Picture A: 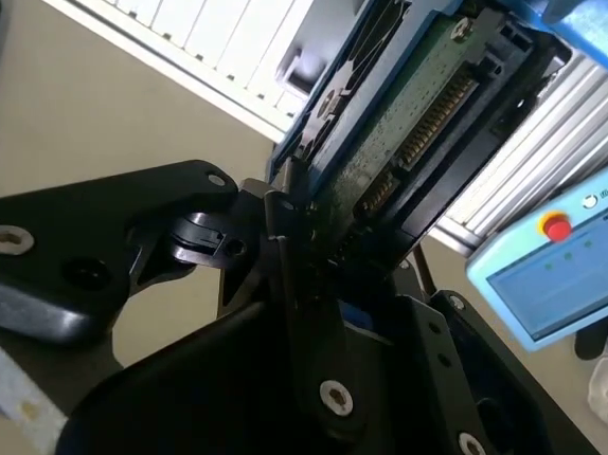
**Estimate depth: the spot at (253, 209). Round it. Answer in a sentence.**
The camera's distance to the spot at (253, 209) comes out to 12 cm.

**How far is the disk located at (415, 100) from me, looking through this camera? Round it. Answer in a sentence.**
The disk located at (415, 100) is at a depth of 11 cm.

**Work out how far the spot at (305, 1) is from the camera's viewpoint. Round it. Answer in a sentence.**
From where the picture was taken, the spot at (305, 1) is about 43 cm away.

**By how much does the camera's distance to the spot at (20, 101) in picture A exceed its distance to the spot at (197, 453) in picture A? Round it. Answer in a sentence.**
The camera's distance to the spot at (20, 101) in picture A is greater than its distance to the spot at (197, 453) in picture A by 130 cm.

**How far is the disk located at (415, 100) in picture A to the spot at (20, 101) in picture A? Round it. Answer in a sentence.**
The actual distance between the disk located at (415, 100) in picture A and the spot at (20, 101) in picture A is close to 162 cm.

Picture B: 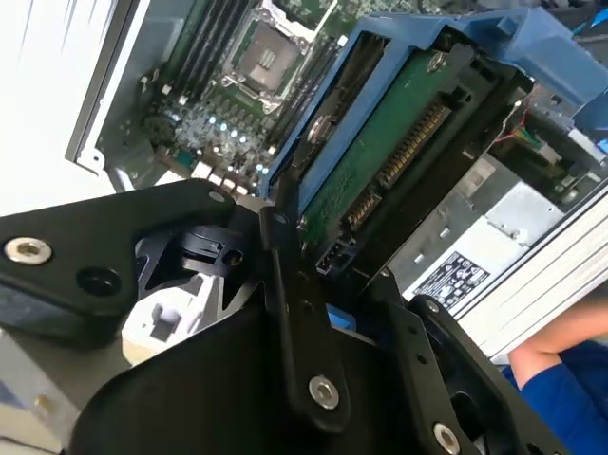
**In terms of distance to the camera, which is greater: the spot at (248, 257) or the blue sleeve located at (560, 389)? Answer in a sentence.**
Between the spot at (248, 257) and the blue sleeve located at (560, 389), the object deeper in the scene is the blue sleeve located at (560, 389).

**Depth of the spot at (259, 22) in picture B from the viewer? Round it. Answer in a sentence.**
In camera coordinates, the spot at (259, 22) in picture B has a depth of 41 cm.

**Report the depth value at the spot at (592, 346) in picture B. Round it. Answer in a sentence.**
The camera sees the spot at (592, 346) in picture B at a depth of 103 cm.

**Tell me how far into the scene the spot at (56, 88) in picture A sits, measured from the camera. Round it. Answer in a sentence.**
The z-distance from the camera to the spot at (56, 88) in picture A is 132 cm.

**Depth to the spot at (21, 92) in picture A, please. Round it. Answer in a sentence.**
The spot at (21, 92) in picture A lies at roughly 134 cm from the camera.

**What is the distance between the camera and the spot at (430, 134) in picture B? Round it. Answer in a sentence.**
The range from the camera to the spot at (430, 134) in picture B is 10 cm.

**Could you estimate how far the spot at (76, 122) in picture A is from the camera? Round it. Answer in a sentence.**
The camera's distance to the spot at (76, 122) in picture A comes out to 138 cm.

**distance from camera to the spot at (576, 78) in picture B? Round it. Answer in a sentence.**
The range from the camera to the spot at (576, 78) in picture B is 8 cm.

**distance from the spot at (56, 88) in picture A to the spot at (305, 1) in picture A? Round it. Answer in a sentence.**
distance from the spot at (56, 88) in picture A to the spot at (305, 1) in picture A is roughly 121 cm

